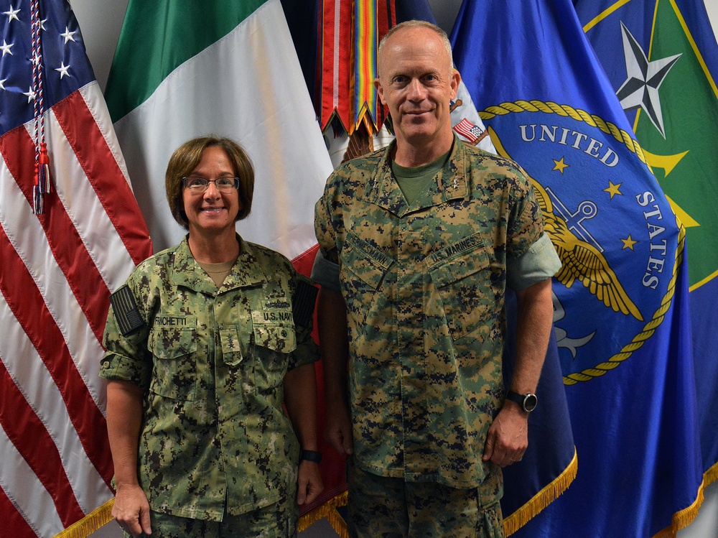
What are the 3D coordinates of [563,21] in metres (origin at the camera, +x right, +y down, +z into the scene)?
(0.63, -0.76, 1.94)

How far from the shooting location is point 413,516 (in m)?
1.42

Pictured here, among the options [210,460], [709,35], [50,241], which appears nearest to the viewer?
[210,460]

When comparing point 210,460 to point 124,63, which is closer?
point 210,460

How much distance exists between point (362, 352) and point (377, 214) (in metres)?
0.31

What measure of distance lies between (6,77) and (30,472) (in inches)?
40.0

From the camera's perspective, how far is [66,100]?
5.41 ft

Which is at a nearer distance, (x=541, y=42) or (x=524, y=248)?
(x=524, y=248)

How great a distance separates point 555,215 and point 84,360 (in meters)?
1.38

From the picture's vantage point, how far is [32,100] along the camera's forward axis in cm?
162

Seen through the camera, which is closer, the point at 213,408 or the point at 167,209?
the point at 213,408

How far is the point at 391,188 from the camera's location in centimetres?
141

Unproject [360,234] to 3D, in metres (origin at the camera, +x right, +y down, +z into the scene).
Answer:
(0.00, -0.08, 1.42)

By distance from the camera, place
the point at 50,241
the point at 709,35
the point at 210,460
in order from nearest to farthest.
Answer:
the point at 210,460
the point at 50,241
the point at 709,35

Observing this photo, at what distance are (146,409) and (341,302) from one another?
0.51 m

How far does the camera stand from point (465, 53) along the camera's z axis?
197 centimetres

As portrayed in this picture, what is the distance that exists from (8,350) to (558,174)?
5.21 feet

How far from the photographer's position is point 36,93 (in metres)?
1.62

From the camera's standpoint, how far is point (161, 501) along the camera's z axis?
1.34 metres

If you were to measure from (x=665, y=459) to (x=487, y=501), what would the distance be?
0.83 metres

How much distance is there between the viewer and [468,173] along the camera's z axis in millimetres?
1403

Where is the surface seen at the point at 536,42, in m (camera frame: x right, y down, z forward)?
(0.54, -0.69, 1.93)

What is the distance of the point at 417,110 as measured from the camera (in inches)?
53.4
